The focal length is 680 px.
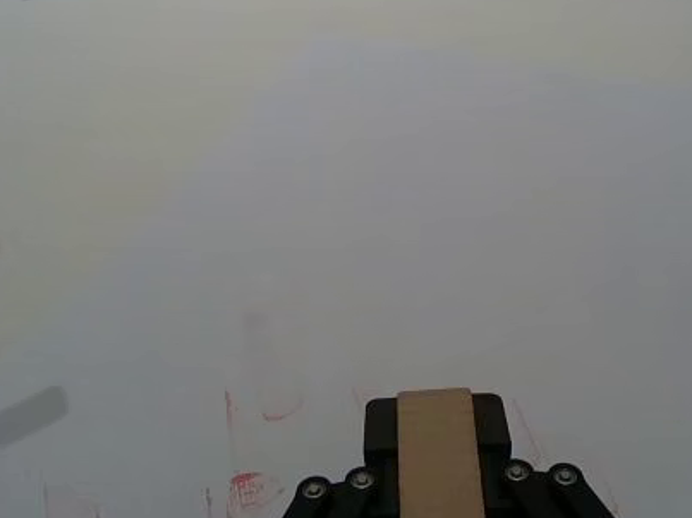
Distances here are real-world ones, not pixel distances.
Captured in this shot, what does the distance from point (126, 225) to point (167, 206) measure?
16 millimetres

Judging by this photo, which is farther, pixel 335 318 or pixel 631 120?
pixel 631 120

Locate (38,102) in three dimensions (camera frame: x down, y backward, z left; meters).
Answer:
(-0.067, -0.301, 0.130)

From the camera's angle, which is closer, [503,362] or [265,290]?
[503,362]

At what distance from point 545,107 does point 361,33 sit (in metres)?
0.098

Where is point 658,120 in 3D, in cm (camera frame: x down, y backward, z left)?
(-5.5, -25.7, -12.4)

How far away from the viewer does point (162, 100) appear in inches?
11.59

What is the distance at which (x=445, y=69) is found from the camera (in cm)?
29.3

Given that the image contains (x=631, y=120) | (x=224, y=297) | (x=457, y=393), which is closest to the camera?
(x=457, y=393)

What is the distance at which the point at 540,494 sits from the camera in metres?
0.143

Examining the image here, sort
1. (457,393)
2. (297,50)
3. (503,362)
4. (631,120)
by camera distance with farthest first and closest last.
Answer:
(297,50)
(631,120)
(503,362)
(457,393)

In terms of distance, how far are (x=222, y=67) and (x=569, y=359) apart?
201mm

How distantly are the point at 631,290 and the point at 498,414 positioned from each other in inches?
3.01

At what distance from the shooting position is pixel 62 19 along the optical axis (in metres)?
0.349

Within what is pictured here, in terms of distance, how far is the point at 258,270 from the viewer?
0.229 m

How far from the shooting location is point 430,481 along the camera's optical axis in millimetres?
151

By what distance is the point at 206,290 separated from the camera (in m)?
0.226

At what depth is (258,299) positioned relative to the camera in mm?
221

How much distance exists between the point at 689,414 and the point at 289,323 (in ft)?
0.394

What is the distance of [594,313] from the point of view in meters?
0.204

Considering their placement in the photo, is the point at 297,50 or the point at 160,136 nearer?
the point at 160,136

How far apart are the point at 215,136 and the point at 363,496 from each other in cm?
17.1

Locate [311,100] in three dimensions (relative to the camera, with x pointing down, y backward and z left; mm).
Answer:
(-67, -285, 14)
